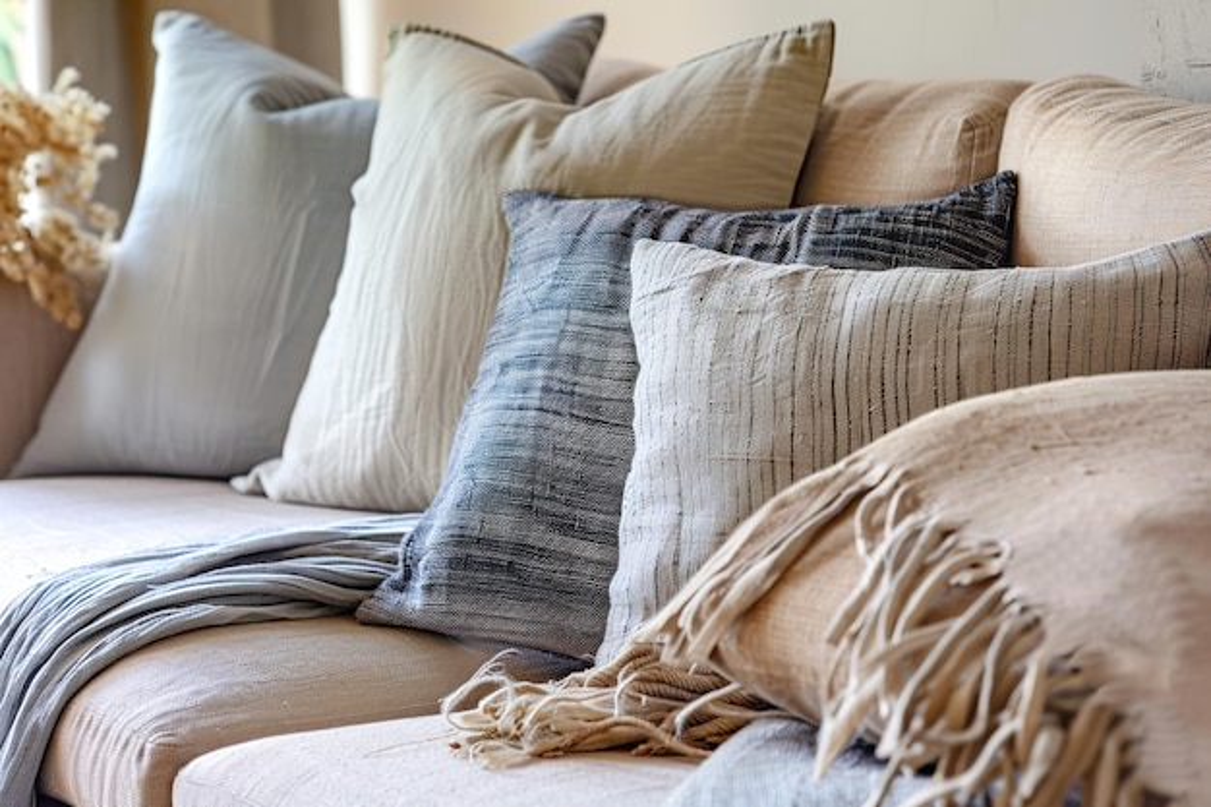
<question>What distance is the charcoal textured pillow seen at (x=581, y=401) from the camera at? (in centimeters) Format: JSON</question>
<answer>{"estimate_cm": 196.8}</answer>
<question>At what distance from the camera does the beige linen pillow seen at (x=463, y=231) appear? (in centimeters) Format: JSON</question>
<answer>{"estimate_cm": 231.6}</answer>
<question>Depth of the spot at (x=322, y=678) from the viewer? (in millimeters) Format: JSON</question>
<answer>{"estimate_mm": 1936}</answer>
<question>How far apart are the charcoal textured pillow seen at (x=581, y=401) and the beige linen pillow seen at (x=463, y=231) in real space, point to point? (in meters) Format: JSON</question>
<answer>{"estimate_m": 0.392}</answer>
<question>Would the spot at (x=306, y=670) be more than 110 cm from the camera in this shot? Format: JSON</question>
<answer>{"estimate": true}</answer>
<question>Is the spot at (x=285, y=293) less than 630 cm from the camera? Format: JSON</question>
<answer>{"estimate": true}</answer>
